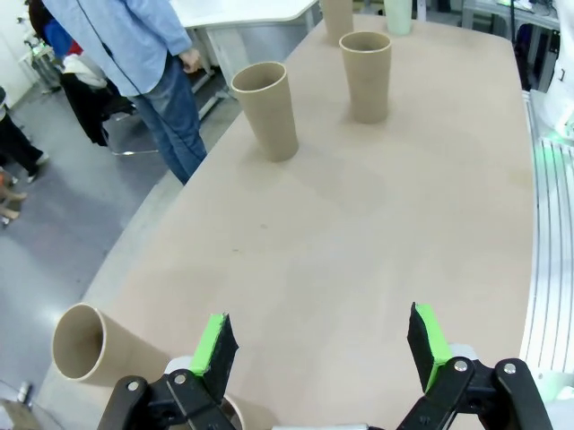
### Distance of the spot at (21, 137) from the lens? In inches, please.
86.8 in

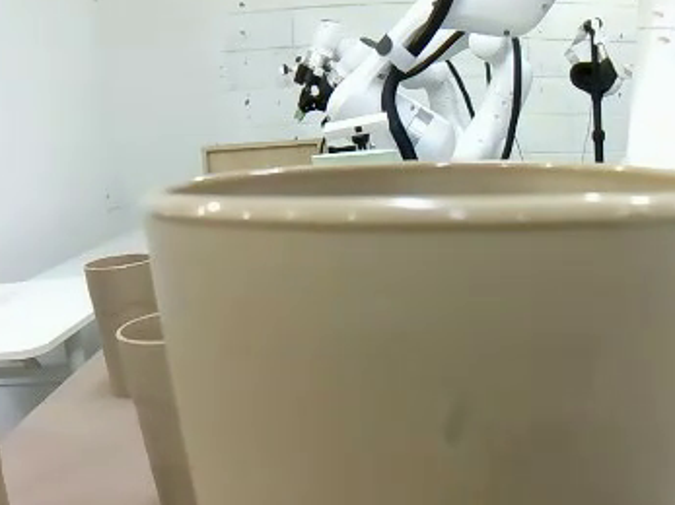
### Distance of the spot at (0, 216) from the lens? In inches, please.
90.5 in

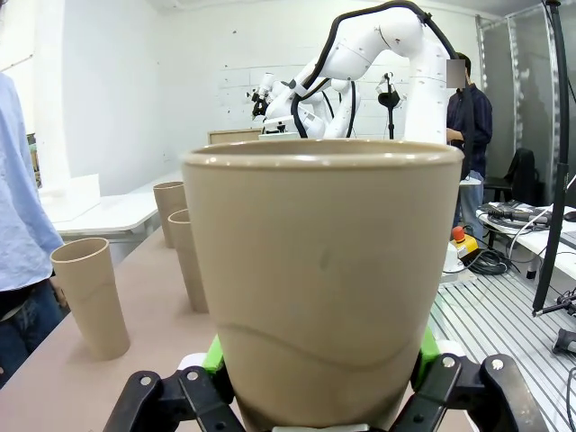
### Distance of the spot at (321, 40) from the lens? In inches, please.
126.1 in

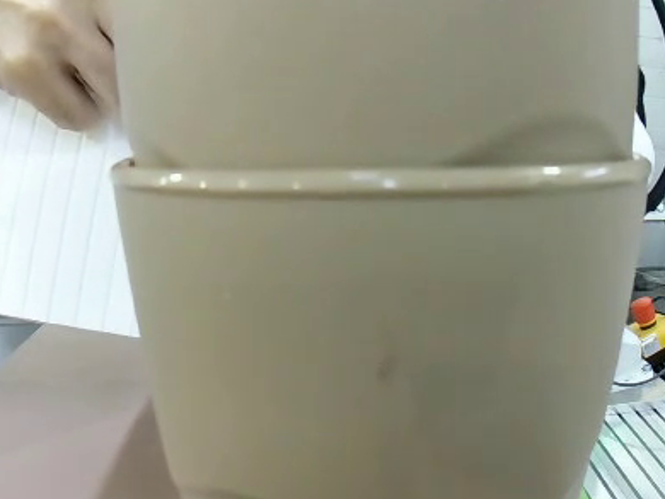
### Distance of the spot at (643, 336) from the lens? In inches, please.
36.3 in

